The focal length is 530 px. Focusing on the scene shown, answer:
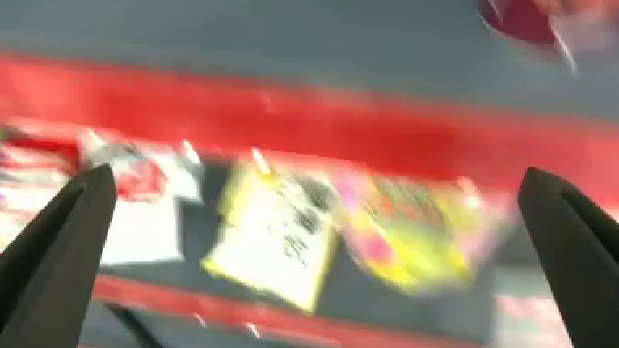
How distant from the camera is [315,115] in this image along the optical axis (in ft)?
0.791

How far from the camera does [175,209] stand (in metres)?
0.672

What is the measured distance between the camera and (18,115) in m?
0.276

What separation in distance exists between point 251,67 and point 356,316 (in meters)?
0.425

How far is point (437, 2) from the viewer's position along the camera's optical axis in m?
0.254

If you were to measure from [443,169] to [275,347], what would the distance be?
0.806 metres

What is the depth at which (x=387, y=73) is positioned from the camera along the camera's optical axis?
23.4 centimetres

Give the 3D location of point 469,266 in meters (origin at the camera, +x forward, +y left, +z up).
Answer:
(0.617, -0.181, -0.106)

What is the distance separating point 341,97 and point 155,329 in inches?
34.89

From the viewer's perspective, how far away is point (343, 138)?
0.246 metres

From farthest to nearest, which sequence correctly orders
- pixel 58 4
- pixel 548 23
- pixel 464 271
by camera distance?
pixel 464 271
pixel 58 4
pixel 548 23

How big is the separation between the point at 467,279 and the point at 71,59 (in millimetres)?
498

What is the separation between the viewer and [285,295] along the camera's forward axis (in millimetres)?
603

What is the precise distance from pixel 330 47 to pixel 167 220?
0.453 metres

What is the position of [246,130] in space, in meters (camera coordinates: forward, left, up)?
(0.252, 0.030, 0.020)

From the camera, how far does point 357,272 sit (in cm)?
62.3

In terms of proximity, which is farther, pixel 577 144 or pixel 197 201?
pixel 197 201

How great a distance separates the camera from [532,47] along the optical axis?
0.237 metres

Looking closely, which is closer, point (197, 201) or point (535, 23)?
point (535, 23)

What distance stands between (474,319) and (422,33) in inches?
17.10

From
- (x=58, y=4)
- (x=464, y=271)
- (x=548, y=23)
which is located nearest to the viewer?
(x=548, y=23)

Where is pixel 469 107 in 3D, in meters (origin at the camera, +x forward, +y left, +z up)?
(0.228, -0.066, 0.027)
